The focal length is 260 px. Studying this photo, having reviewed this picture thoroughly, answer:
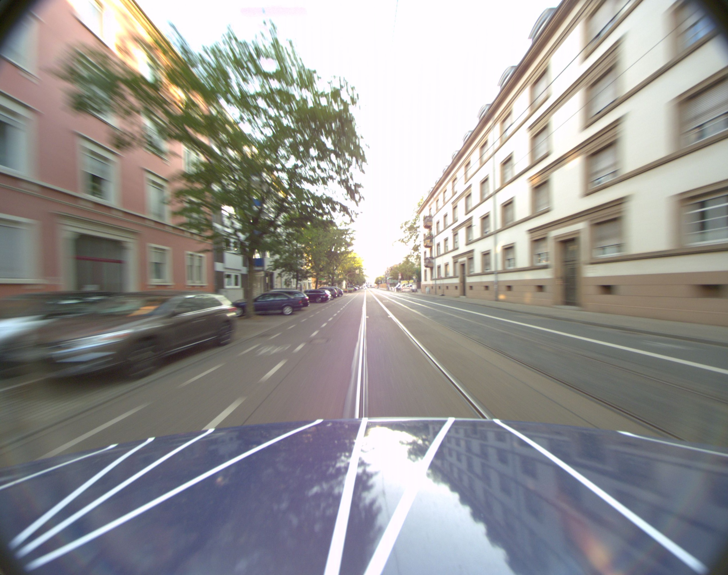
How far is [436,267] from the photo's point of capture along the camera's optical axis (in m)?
37.8

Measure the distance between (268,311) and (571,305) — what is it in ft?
53.8

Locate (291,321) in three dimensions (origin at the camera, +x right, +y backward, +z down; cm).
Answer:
(-391, -1343, 164)

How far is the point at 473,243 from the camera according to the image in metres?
24.6

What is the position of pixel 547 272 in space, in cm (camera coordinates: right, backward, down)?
(1044, -1467, -105)

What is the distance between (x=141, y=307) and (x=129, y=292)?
8710mm

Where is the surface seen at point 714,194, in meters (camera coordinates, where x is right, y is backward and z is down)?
(10.36, -7.59, -2.85)

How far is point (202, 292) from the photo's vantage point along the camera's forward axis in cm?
1674

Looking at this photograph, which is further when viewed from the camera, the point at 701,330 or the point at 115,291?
the point at 115,291

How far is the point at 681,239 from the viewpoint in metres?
8.43

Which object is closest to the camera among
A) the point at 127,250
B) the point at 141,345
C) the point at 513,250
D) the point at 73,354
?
the point at 73,354

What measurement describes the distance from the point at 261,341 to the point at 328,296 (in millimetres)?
18356

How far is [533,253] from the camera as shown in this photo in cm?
1594

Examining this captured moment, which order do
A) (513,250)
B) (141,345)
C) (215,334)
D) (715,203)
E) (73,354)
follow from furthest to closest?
(513,250), (715,203), (215,334), (141,345), (73,354)

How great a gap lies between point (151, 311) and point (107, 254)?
867cm

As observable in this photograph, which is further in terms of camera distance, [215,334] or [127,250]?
[127,250]

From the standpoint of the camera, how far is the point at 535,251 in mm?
15900

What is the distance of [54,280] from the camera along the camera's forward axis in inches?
347

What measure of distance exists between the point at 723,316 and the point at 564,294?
6.38m

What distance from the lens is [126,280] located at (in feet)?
38.1

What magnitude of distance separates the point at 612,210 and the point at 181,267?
21.6 metres

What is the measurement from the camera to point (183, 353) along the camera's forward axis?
5785 millimetres

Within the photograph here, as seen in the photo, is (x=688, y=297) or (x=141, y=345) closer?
(x=141, y=345)
